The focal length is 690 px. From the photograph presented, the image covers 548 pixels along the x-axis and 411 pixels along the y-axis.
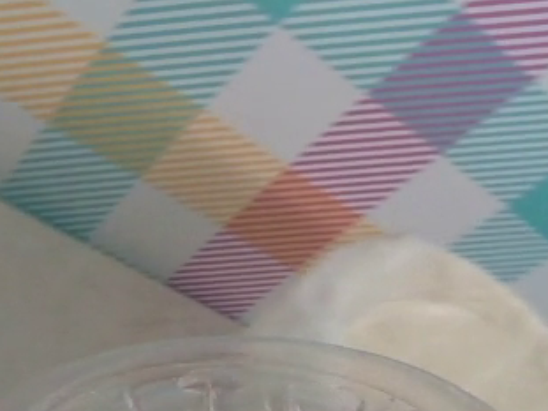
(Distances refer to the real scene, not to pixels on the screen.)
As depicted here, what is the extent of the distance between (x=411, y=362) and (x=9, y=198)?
1.231ft

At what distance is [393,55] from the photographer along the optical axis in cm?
51.5

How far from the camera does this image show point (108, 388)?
94 mm

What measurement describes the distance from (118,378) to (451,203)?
0.55 meters

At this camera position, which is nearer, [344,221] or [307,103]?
[307,103]

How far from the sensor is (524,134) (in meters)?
0.56

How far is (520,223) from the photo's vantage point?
628 mm

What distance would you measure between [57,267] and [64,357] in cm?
8.4

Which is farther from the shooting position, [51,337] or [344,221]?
[344,221]

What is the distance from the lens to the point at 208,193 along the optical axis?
590mm

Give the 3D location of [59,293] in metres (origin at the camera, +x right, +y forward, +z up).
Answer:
(-0.173, 0.542, -0.071)

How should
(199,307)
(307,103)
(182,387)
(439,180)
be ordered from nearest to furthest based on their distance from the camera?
(182,387)
(307,103)
(439,180)
(199,307)

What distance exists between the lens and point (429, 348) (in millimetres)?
364

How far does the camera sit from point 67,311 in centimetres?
53.8

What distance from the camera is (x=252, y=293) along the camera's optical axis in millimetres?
673

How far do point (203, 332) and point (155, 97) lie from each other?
0.23 m

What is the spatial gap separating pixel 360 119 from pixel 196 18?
0.15 meters

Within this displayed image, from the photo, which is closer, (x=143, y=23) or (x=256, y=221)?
(x=143, y=23)

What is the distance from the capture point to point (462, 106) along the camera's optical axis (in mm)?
546

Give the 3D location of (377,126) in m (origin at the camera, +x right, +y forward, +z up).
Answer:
(0.080, 0.554, 0.061)

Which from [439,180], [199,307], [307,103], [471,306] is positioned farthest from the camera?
[199,307]

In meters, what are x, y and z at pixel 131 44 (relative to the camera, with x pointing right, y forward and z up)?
(-0.102, 0.499, 0.113)

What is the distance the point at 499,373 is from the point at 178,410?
31.1cm
